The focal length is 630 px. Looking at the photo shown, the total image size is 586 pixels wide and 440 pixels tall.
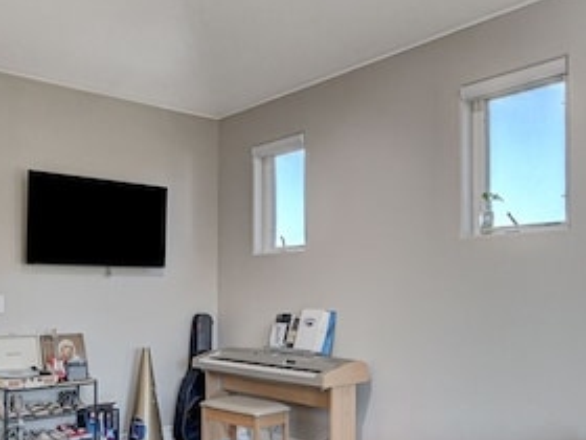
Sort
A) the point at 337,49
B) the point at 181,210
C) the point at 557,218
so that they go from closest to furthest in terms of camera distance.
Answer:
1. the point at 557,218
2. the point at 337,49
3. the point at 181,210

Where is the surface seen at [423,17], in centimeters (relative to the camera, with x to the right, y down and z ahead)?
(70, -107, 367)

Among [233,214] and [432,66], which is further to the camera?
[233,214]

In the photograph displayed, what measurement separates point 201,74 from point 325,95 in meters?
0.86

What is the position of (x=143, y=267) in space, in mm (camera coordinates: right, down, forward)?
(-1163, 373, 4757)

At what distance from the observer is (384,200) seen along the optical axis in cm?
409

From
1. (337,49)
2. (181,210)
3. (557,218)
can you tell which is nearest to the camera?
(557,218)

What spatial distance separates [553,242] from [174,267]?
2.85 metres

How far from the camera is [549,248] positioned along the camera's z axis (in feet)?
10.9

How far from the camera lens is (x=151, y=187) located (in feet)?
15.9

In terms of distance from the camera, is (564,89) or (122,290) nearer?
(564,89)

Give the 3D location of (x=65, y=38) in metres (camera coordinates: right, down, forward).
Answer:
(-1.35, -1.05, 3.78)

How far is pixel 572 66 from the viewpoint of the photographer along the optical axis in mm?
3339

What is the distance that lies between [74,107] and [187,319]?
1.83m

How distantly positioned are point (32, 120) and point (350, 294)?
8.14 feet

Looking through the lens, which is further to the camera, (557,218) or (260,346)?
(260,346)

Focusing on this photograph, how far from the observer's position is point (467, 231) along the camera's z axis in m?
3.68

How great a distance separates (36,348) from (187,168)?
1.90m

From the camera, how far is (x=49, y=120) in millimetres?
4402

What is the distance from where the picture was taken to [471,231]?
12.1ft

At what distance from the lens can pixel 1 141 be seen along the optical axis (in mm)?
4153

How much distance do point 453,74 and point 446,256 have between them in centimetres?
104

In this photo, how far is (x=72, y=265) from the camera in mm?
4395
